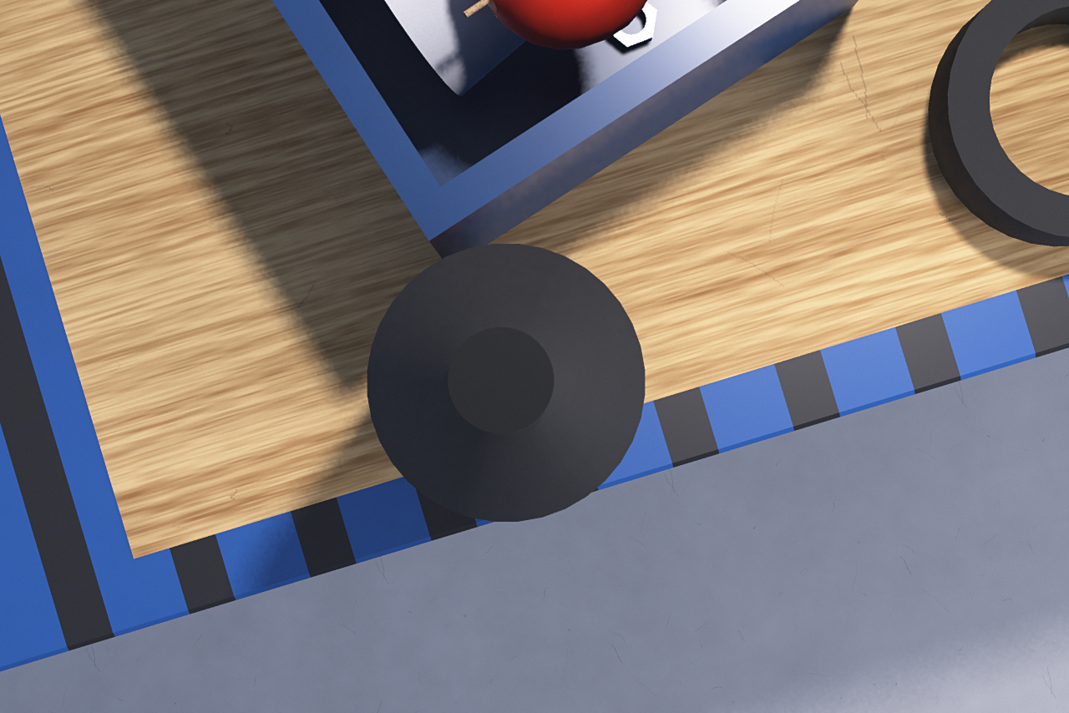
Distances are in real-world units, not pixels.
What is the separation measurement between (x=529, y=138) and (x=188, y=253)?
22.4cm

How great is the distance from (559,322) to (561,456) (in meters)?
0.041

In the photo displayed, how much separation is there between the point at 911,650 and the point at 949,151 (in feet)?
3.058

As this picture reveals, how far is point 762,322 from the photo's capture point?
3.198 ft

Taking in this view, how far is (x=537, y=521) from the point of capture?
1818 millimetres

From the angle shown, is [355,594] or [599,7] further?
[355,594]

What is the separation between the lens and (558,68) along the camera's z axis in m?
0.974

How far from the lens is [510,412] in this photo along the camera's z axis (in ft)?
2.178

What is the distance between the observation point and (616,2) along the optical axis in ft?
2.700

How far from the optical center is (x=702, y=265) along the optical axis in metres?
0.975

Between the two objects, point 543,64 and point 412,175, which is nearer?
point 412,175

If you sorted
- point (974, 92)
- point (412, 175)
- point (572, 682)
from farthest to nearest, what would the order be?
point (572, 682) → point (974, 92) → point (412, 175)

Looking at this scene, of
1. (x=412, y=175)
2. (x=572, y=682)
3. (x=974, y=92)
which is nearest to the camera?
(x=412, y=175)

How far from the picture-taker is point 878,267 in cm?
97.5

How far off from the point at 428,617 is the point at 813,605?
29.7cm

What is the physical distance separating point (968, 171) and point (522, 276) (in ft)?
0.899

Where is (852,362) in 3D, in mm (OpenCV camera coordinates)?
(131, 3, 975)

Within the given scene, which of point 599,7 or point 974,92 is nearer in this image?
point 599,7

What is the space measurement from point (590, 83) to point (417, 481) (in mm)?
287

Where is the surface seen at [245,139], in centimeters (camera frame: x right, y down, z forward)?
(-12.0, -9.0, 97.8)

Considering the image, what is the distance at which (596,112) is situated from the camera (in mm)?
807

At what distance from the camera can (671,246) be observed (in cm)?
97.6

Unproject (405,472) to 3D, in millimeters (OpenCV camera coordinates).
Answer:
(-41, 37, 739)
